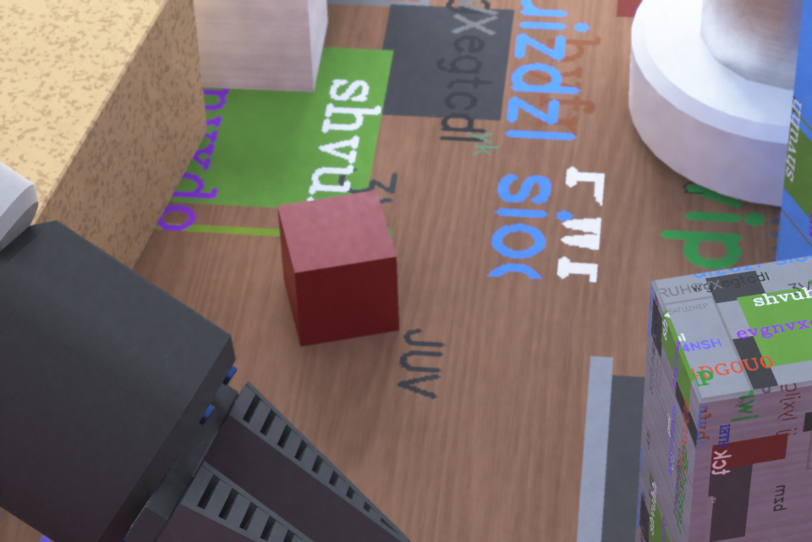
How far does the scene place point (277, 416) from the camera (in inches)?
23.87

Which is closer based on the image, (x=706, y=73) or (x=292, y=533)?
(x=292, y=533)

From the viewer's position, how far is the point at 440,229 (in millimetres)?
802

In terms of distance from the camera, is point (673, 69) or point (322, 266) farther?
point (673, 69)

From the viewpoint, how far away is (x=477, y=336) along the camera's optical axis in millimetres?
764

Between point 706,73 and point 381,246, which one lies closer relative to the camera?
point 381,246

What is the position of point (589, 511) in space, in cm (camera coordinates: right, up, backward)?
(5.4, -7.1, -70.9)

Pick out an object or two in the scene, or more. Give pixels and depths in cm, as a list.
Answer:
- cube (339, 268): 74.4 cm

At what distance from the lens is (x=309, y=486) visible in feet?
1.922

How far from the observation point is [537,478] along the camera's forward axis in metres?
0.719

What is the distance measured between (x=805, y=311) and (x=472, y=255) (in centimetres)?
28.1

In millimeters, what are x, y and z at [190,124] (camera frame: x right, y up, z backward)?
(-74, 50, -823)

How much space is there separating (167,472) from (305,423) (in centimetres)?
19.9

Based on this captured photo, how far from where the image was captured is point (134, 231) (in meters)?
0.786

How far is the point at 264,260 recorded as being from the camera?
79.3 centimetres

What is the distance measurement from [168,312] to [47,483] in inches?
2.54

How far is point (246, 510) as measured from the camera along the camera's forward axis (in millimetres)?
539

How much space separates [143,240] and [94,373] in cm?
27.3
